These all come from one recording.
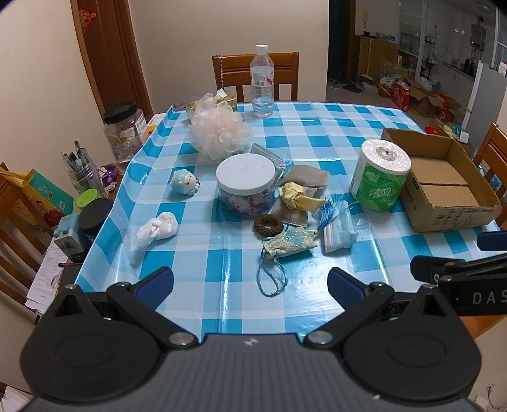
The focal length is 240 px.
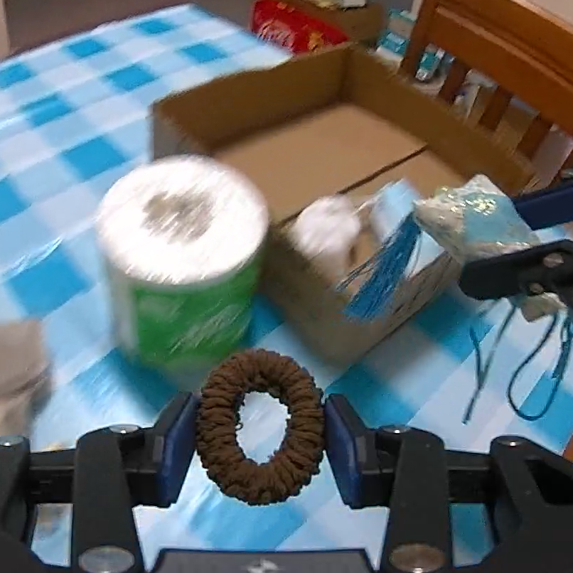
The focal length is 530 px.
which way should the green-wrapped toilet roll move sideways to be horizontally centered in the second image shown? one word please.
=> Right.
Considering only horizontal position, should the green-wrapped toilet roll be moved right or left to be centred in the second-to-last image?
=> Left.
